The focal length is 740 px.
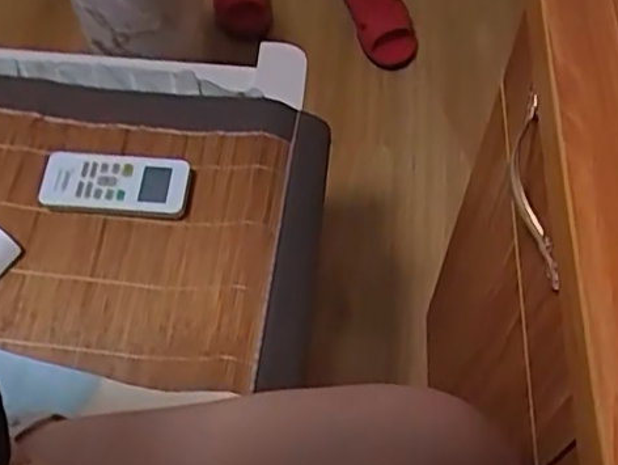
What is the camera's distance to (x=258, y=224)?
2.074 feet

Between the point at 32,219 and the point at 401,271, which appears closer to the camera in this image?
the point at 32,219

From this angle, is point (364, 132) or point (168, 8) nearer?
point (168, 8)

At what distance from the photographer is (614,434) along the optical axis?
9.54 inches

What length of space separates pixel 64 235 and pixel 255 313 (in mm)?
185

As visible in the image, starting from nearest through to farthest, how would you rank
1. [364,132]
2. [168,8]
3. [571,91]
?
[571,91]
[168,8]
[364,132]

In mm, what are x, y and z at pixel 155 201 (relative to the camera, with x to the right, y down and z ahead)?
(-134, -27, 649)

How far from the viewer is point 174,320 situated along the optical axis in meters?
0.622

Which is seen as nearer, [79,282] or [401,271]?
[79,282]

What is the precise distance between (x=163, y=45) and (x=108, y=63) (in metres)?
0.203

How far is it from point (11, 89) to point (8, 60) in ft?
0.152

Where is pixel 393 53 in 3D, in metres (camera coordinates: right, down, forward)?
(0.146, -0.309, 1.273)

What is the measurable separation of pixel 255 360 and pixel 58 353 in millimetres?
166

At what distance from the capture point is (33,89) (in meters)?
0.736

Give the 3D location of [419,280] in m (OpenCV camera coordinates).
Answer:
(0.152, 0.067, 1.015)

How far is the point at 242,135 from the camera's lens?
67.7cm

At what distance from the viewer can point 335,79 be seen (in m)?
1.160

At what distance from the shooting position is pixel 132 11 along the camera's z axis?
3.023 feet

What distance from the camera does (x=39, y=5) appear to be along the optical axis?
126.0cm

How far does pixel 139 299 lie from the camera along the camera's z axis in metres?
0.632

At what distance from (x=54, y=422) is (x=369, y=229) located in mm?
624

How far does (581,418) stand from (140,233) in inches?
16.89

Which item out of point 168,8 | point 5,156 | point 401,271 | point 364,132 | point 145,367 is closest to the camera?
point 145,367
